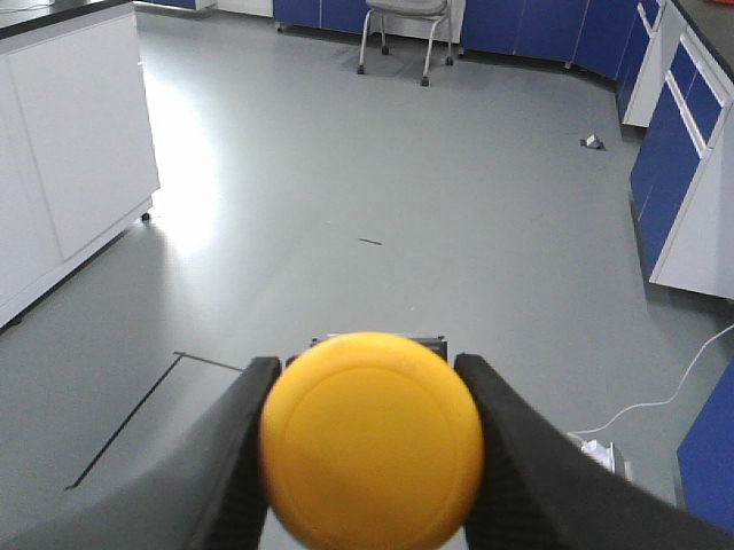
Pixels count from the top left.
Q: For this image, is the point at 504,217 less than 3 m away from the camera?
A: yes
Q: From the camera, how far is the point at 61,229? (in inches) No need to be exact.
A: approx. 67 in
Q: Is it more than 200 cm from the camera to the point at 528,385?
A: no
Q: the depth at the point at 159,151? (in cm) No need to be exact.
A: approx. 262 cm
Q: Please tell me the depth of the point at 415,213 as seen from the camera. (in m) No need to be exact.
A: approx. 2.28 m
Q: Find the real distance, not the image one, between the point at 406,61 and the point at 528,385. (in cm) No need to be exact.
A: approx. 304 cm
